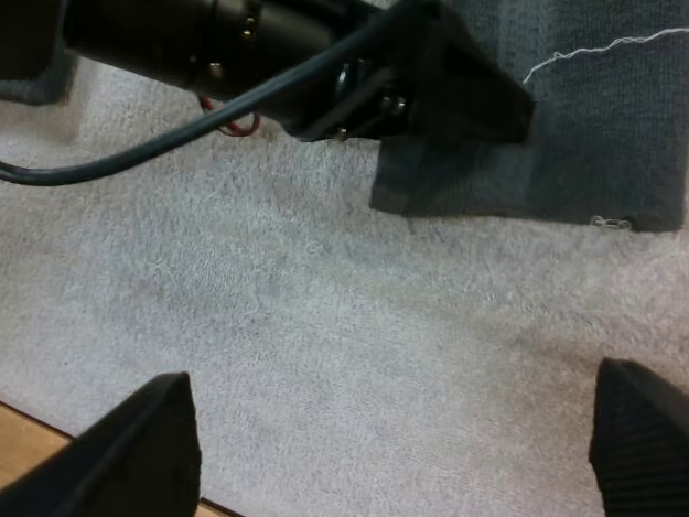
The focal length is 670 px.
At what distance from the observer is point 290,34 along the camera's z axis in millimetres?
245

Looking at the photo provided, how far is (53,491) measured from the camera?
0.239ft

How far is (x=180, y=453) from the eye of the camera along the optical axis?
102mm

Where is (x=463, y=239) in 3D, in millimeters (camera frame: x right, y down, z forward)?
(68, -11, 384)

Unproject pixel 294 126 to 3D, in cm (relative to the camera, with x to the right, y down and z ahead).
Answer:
(-2.0, -5.3, 26.9)

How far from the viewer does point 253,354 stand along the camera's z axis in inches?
16.62

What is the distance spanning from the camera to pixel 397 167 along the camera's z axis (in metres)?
0.396

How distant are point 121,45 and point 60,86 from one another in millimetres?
298

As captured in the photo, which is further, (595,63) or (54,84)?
(54,84)

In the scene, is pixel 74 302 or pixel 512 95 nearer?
pixel 512 95

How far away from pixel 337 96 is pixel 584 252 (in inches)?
6.84

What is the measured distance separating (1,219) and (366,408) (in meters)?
0.313

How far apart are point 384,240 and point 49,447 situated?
0.873ft

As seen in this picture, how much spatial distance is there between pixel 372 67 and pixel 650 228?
0.182 m

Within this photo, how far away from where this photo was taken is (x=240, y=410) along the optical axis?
417 mm

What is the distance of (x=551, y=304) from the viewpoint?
1.169 ft

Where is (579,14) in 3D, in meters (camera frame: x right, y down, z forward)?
(0.123, -0.128, 0.357)

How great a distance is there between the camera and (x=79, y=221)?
1.590 ft

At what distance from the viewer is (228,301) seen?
43.6 centimetres

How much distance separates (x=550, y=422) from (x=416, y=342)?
0.275ft
